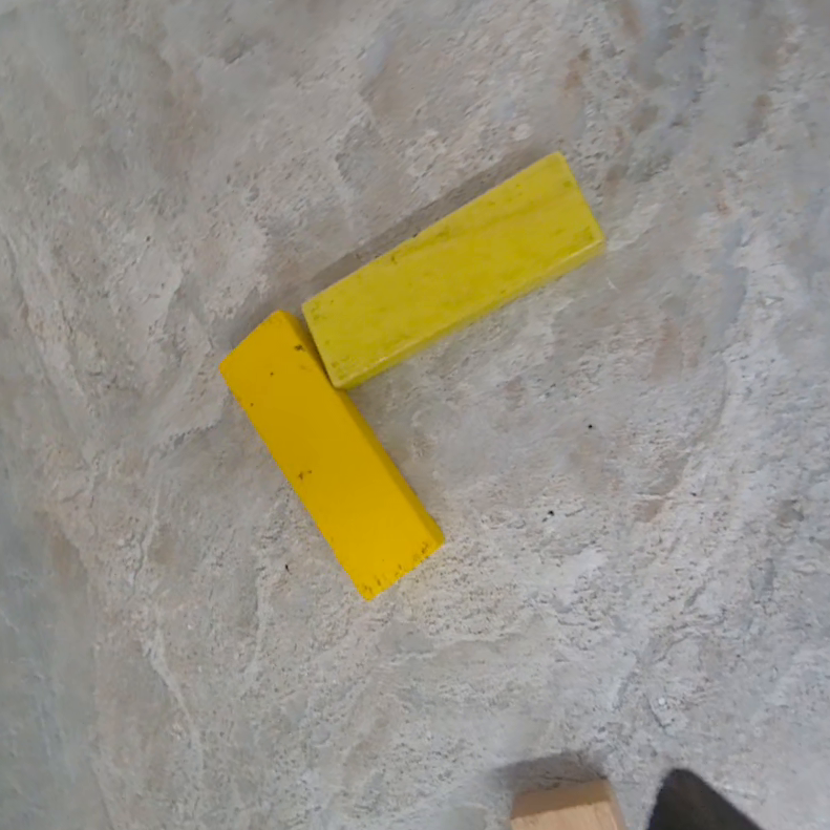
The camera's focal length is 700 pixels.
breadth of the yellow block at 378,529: 3.0cm.
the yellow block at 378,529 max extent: 8.7cm.
